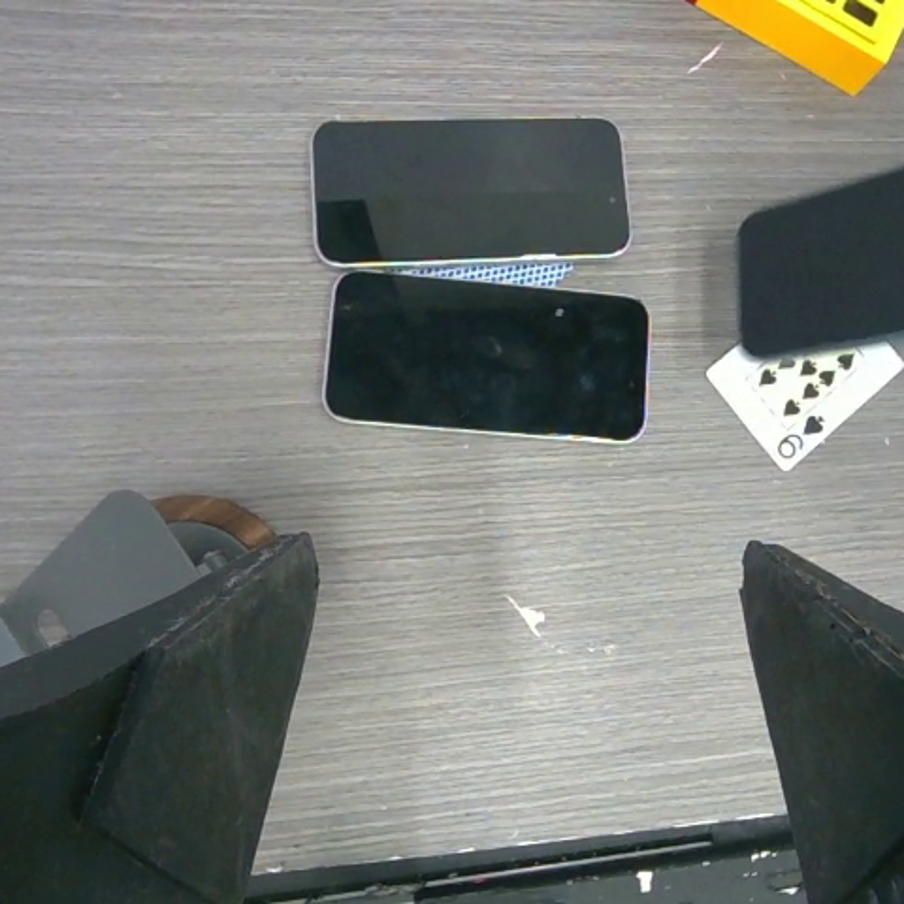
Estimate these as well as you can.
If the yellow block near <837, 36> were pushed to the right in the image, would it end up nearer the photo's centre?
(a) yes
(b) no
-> (b) no
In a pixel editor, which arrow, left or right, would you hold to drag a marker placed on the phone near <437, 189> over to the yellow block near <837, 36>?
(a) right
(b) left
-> (a) right
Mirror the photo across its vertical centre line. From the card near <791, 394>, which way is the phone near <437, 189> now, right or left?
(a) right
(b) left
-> (a) right
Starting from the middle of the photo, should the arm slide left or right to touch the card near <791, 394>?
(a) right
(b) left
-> (a) right
